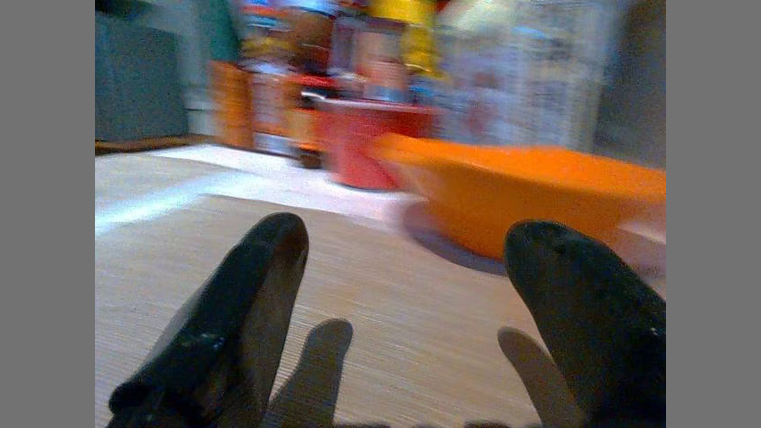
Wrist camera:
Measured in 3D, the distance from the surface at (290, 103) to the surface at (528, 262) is 40.2 cm.
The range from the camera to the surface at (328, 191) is 33.5 cm.
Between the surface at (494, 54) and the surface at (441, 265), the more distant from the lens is the surface at (494, 54).
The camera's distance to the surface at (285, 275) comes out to 8.2 cm.
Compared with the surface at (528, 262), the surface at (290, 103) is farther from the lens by 34.6 cm.
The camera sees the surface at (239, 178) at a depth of 34.9 cm.
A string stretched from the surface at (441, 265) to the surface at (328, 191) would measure 16.4 cm.
